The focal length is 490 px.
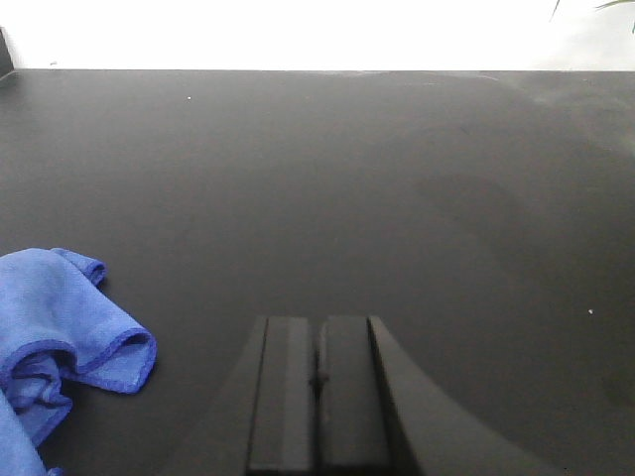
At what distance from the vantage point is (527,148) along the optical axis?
1.756ft

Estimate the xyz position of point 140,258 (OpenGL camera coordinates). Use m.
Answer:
(-0.132, -0.028, -0.369)

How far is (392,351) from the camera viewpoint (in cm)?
9.6

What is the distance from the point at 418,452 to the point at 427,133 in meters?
0.531

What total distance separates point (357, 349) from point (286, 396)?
20mm

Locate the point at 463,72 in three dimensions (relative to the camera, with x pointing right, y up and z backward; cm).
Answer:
(22.3, 22.5, -74.8)

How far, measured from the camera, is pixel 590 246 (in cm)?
38.9

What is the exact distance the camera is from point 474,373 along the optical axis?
28.6 cm

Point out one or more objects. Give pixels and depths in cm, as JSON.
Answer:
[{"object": "blue cloth", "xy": [59, 327], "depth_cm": 28.3}]

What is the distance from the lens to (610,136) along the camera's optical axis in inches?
22.27

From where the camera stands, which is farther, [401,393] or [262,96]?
[262,96]

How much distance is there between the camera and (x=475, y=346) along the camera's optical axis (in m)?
0.302

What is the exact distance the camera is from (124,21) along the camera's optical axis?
721 millimetres

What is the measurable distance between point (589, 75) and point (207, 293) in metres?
0.682

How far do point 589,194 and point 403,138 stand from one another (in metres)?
0.195

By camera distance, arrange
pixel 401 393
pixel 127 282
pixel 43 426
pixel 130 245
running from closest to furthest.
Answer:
pixel 401 393, pixel 43 426, pixel 127 282, pixel 130 245

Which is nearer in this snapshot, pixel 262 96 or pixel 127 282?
pixel 127 282

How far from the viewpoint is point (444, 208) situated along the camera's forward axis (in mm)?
432
